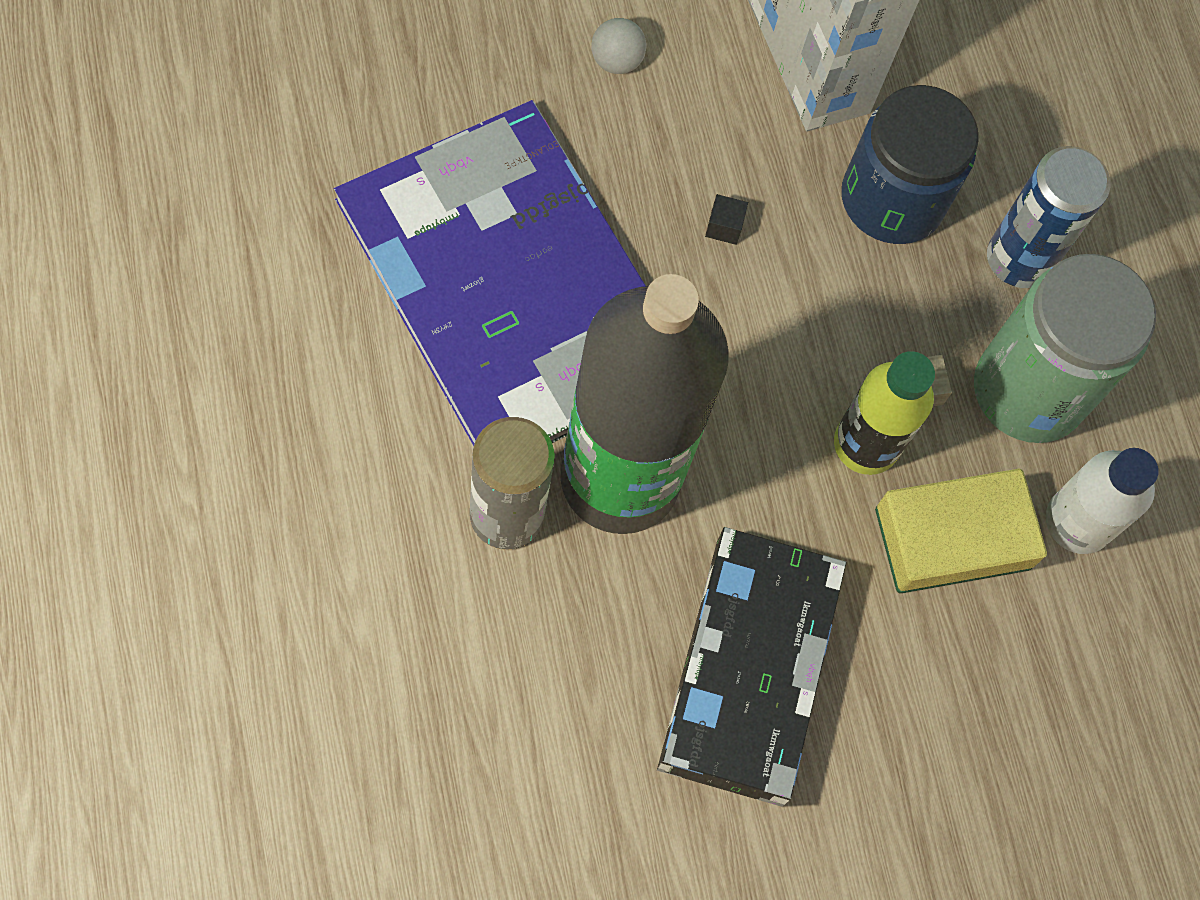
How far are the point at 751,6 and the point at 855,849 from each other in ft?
2.19

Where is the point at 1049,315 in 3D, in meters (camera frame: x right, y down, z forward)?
(0.301, -0.090, 1.227)

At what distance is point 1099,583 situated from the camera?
132.8 centimetres

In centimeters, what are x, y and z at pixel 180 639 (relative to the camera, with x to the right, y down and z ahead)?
(-28.9, 13.0, 125.9)

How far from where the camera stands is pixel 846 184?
1395mm

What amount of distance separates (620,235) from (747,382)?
0.493 ft

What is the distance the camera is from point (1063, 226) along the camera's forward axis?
4.269 feet

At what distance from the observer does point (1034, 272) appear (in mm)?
1373

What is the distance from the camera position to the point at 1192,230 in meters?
1.43

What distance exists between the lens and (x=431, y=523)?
1302mm

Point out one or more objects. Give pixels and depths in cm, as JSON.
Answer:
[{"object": "jar", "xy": [1065, 347], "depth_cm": 122.1}, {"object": "sponge", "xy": [960, 530], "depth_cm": 129.3}]

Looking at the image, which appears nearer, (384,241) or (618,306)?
(618,306)

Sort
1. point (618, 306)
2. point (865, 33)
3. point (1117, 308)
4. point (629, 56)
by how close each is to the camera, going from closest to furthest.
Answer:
point (618, 306) → point (1117, 308) → point (865, 33) → point (629, 56)

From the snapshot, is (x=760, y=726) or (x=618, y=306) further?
(x=760, y=726)

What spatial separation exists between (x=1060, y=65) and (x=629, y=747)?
25.94 inches

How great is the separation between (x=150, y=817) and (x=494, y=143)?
55.2 centimetres

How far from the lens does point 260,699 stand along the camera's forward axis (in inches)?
49.20

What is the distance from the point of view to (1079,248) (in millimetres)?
1420
